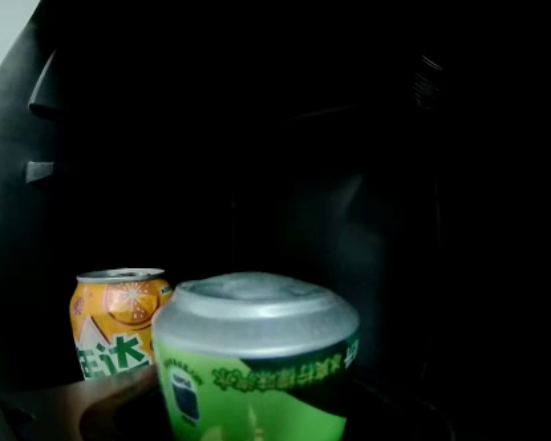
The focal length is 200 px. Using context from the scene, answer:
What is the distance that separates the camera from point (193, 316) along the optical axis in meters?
0.054

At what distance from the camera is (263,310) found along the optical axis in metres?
0.056

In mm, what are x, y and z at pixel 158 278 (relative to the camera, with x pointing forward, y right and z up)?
(109, -72, -34)

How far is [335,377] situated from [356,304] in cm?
19.5

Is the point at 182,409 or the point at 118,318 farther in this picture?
the point at 118,318

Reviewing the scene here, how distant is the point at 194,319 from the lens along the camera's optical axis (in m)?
0.053

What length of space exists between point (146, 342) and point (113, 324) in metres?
0.019

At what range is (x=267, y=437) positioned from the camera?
0.037m

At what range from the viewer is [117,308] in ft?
0.247

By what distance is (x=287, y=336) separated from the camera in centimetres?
5.0

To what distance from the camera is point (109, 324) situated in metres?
0.070

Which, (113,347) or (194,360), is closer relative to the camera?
(194,360)

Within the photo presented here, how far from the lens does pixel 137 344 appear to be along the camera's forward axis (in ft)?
0.241

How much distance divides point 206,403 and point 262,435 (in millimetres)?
19

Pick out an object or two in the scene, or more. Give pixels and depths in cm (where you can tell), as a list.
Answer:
- fridge [4,257]
- green can [255,416]: 3.8 cm
- orange can [112,323]: 7.1 cm

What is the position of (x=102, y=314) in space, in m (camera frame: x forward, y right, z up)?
(0.071, -0.086, -0.042)

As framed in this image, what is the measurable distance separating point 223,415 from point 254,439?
0.012 m
